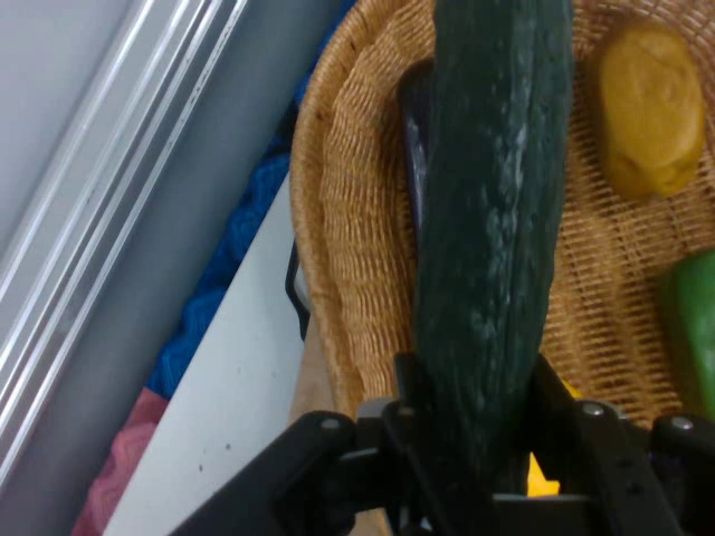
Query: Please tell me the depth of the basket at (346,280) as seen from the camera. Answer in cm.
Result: 37.1 centimetres.
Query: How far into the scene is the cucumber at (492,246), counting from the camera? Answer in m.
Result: 0.145 metres.
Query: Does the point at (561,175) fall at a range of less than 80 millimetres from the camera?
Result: No.
